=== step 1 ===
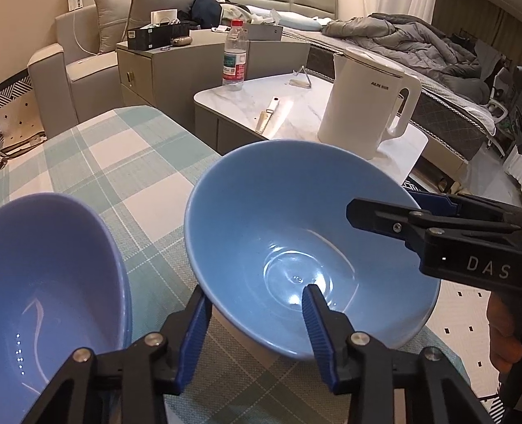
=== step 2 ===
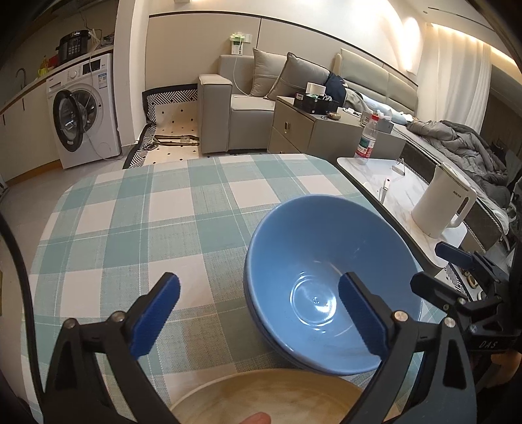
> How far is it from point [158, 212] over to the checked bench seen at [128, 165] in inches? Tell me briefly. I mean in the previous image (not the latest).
roughly 3.8 in
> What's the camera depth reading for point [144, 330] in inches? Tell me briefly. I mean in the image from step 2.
Depth: 2.5 in.
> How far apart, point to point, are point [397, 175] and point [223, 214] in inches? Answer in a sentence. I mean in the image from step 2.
It comes to 34.3 in.
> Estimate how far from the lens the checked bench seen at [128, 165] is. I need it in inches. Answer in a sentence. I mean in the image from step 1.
That's 11.3 in.
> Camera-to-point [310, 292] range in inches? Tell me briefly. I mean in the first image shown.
Close to 4.2 in.
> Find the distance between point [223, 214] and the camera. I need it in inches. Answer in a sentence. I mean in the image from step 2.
It's roughly 12.4 in from the lens.
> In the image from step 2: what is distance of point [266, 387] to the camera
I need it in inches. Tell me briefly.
Roughly 5.1 in.
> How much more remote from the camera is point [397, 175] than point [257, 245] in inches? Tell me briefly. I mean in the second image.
24.8 in behind.
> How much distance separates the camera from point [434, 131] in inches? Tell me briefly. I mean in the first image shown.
Roughly 40.8 in from the viewpoint.
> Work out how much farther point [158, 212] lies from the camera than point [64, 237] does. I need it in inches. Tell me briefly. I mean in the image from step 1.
Roughly 4.3 in.
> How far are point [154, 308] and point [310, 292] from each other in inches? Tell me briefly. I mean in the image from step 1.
Somewhere around 5.3 in.
